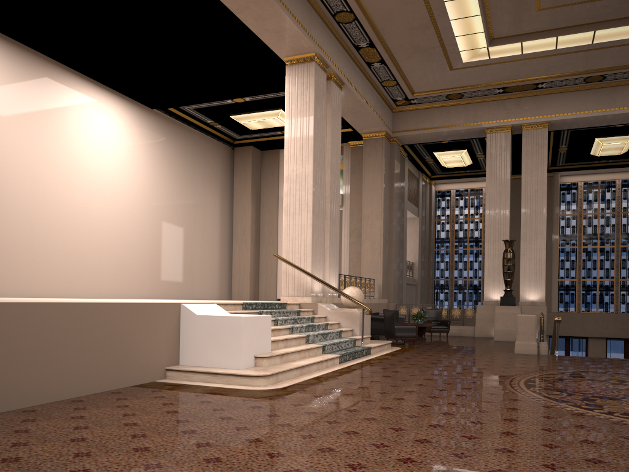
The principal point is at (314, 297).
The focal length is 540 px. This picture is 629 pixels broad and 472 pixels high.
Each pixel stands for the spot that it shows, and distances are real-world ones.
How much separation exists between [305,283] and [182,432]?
7755mm

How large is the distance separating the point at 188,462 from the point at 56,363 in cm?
259

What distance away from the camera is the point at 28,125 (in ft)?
38.2

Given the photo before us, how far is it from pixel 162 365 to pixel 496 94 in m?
13.7

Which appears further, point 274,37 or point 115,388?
point 274,37

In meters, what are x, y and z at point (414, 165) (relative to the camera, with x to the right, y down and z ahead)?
(3.91, -5.18, 21.07)

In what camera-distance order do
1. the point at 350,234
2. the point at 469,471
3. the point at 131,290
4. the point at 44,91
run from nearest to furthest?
the point at 469,471, the point at 44,91, the point at 131,290, the point at 350,234

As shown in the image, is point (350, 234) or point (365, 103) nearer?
point (365, 103)

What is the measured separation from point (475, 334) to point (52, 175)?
12.1 metres

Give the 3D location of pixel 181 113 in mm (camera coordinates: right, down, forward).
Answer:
(-3946, -5480, 16060)

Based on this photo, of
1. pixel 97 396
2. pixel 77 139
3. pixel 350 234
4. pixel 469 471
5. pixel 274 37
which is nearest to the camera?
pixel 469 471

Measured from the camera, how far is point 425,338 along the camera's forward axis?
48.8 ft

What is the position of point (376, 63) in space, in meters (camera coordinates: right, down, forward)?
(1.63, -6.12, 14.13)

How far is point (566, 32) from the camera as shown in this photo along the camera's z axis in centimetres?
1258

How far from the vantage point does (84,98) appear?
13.1 meters

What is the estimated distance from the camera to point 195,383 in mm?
6547

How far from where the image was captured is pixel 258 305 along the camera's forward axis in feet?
32.9

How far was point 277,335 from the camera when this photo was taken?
8.66 metres

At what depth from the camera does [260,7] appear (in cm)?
986

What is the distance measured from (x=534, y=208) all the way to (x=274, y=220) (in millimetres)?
8559

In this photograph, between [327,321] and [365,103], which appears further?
[365,103]

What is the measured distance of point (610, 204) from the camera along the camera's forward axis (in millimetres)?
21722

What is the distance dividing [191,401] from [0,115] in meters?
9.01
